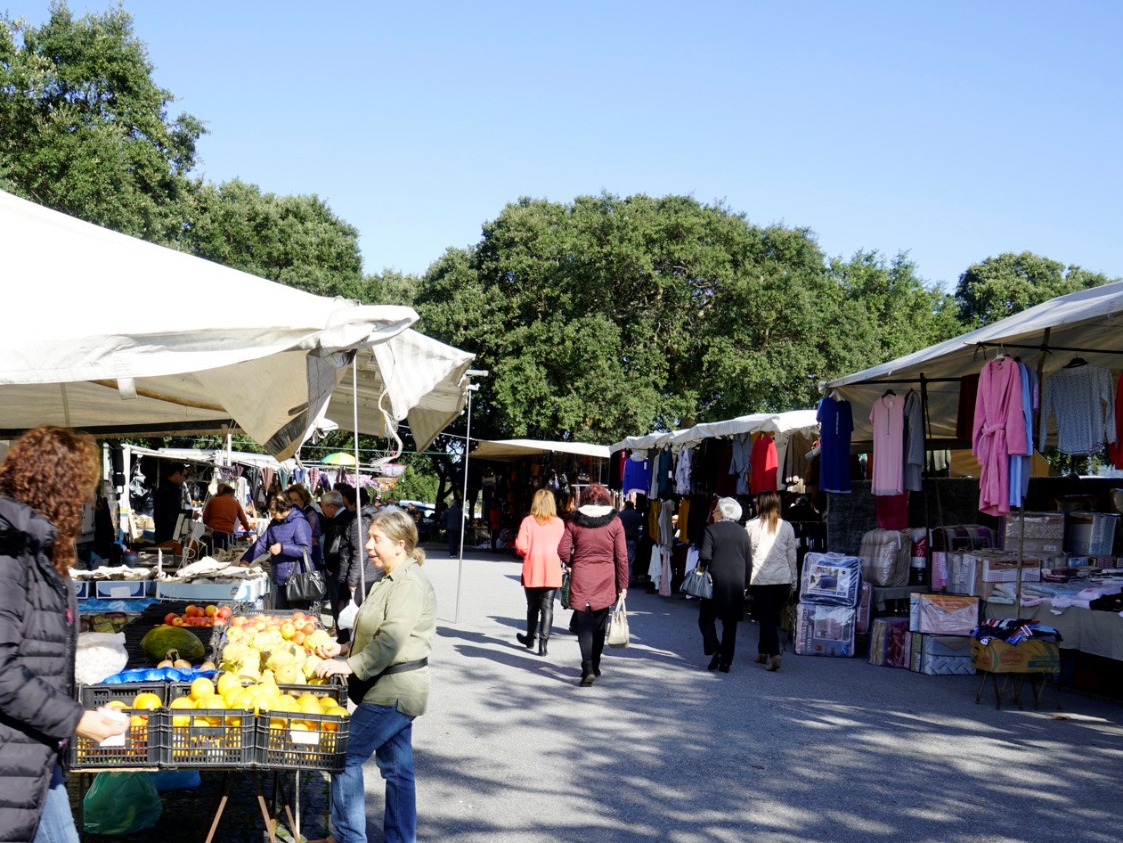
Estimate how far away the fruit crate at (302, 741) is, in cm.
438.7
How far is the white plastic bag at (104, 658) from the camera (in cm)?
511.3
